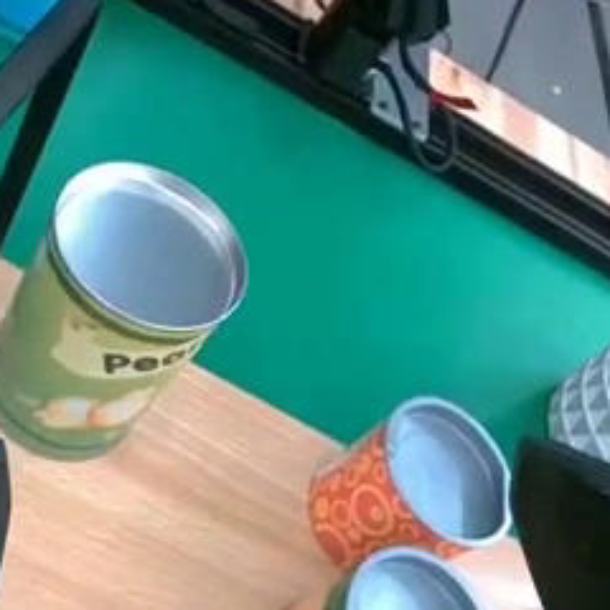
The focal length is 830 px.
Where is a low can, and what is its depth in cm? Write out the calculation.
Location: (415, 489)
Edges: (401, 404), (413, 546)
Apparent size = √((413 − 401)² + (546 − 404)²) = 143 px
Real size ≈ 5.7 cm
Depth = focal length × real size ÷ apparent size = 830 × 5.7 ÷ 143 = 33.1 cm
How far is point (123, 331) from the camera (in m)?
0.256
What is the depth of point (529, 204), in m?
0.642
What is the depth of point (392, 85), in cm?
62.1
